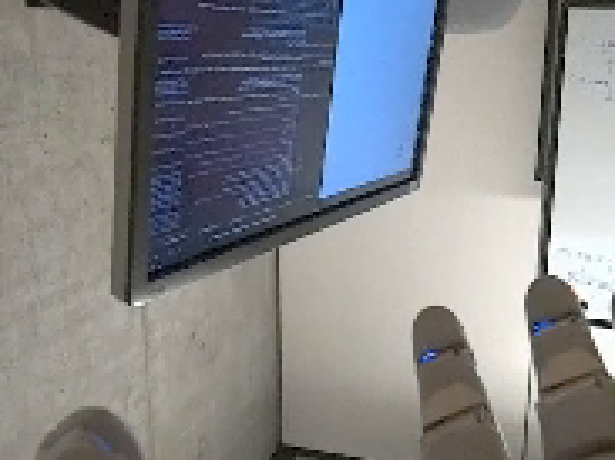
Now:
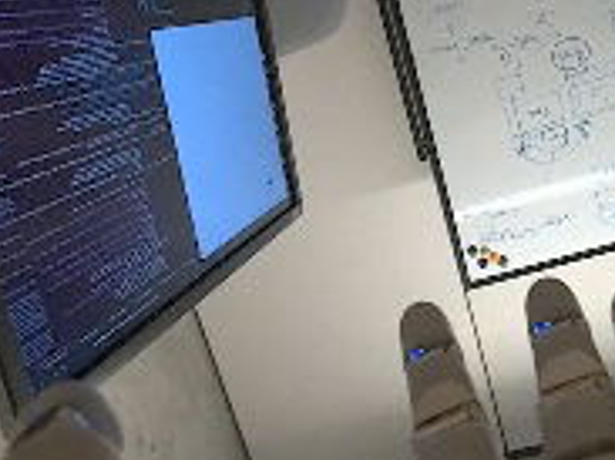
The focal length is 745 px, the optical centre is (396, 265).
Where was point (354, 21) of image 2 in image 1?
[521, 25]
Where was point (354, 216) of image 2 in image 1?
[460, 210]
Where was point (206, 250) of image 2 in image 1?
[326, 191]
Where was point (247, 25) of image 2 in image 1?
out of view
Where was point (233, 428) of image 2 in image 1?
[276, 358]
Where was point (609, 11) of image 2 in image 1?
out of view
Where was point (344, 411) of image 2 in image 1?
[382, 385]
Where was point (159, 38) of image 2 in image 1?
out of view
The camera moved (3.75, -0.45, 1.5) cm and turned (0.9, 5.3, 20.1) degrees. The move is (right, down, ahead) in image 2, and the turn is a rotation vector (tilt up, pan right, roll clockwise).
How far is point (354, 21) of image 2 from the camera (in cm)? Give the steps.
In image 1: (521, 25)
Lens distortion: small, but non-square pixels can throw off triangulation
Depth by eye ≈ 212.9 cm
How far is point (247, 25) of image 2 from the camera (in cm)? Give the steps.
In image 1: out of view, so can't triangulate
Depth by eye ≈ 103.3 cm
